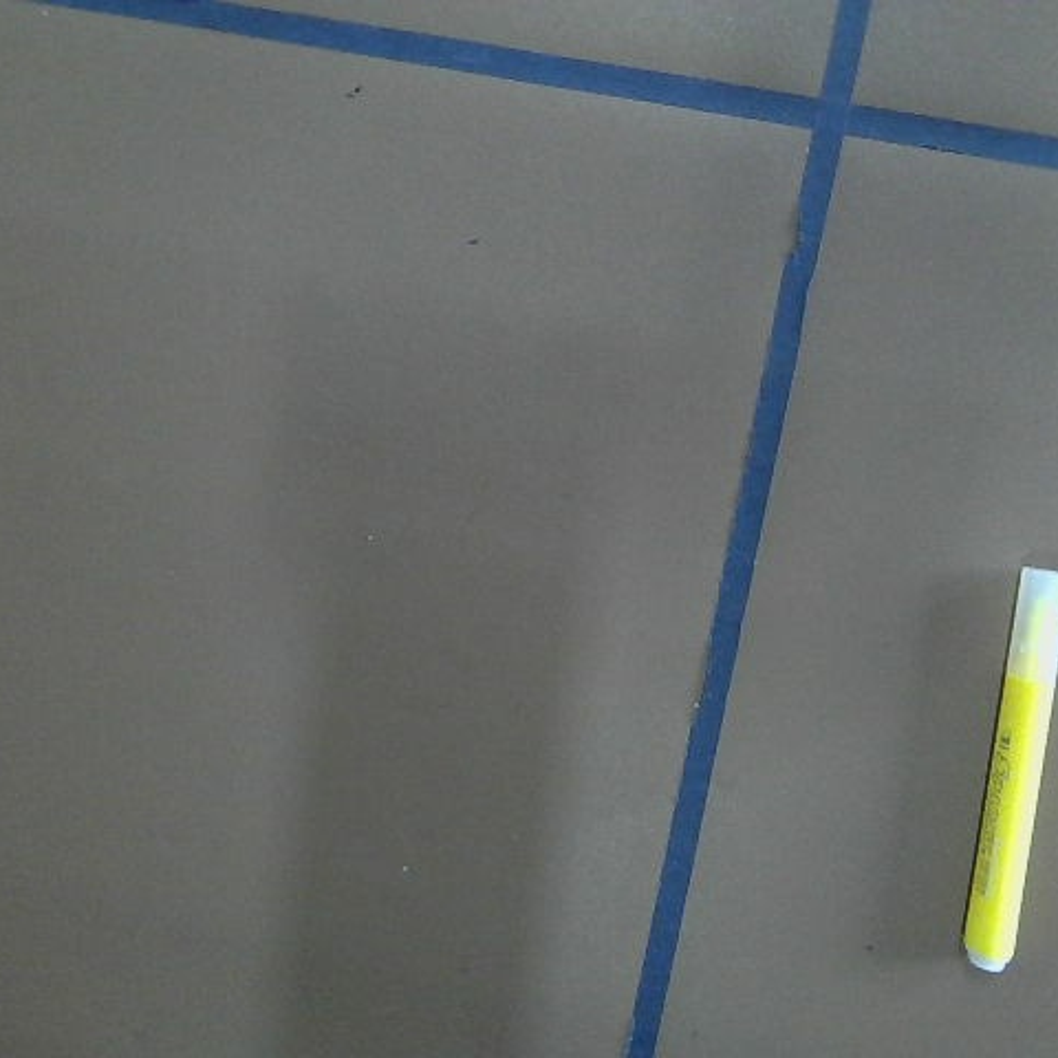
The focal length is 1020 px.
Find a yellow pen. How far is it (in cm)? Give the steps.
Pixel: (1043, 589)
Edges: (984, 968), (1047, 569)
Apparent span = √((1047 - 984)² + (968 - 569)²) = 404 px
Actual span ≈ 13.4 cm
Depth = focal length × actual span / apparent span = 1020 × 13.4 / 404 = 33.8 cm
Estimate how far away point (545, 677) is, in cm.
35.0
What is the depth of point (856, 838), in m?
0.34
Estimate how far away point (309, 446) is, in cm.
35.3
